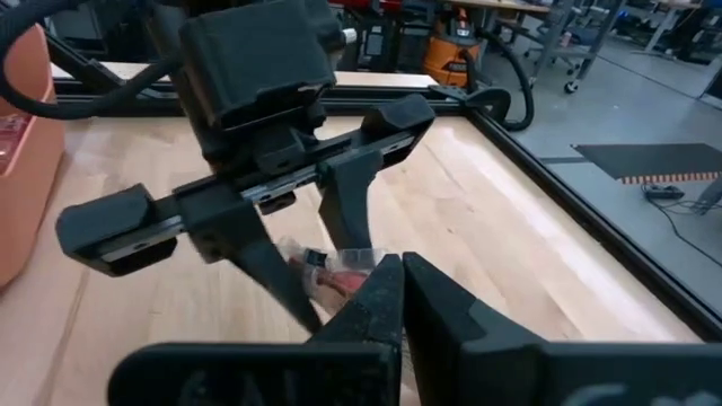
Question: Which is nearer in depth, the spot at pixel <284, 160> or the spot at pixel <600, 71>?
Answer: the spot at pixel <284, 160>

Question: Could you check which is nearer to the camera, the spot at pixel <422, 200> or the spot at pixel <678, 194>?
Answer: the spot at pixel <422, 200>

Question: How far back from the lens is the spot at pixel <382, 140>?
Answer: 0.201 metres

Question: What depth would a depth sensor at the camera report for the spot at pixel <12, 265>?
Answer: 0.250 metres

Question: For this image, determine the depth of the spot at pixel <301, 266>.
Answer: 0.168 metres

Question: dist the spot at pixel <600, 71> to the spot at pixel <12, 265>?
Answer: 5.218 metres

